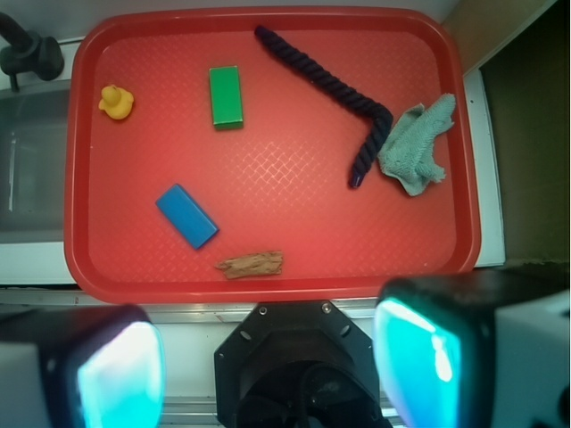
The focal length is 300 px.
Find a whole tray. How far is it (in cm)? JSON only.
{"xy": [268, 284], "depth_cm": 28.2}
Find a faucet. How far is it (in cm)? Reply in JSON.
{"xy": [28, 54], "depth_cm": 27.4}
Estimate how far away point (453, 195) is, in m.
0.302
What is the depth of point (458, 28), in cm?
29.8
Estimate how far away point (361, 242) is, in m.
0.296
